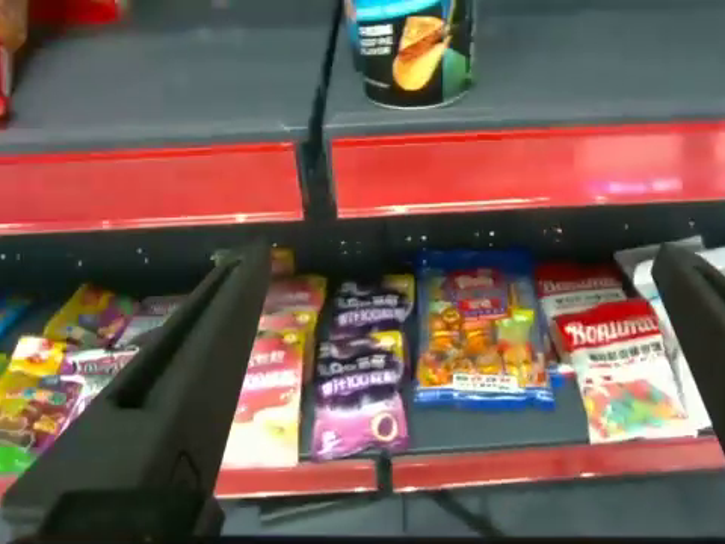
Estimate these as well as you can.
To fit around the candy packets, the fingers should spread 16 centimeters.
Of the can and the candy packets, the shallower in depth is the can.
